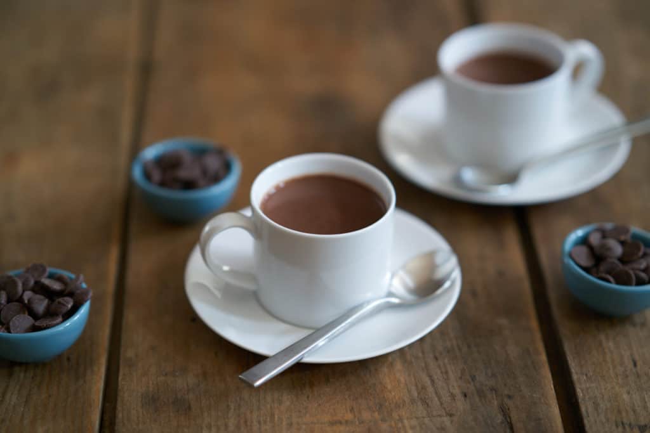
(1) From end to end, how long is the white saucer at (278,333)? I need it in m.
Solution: 0.111 m
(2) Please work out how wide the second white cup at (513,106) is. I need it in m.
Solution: 0.088 m
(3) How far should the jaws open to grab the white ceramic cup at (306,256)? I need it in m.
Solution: 0.077 m
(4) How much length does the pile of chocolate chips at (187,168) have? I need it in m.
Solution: 0.042 m
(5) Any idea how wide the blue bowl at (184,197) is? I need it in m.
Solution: 0.050 m
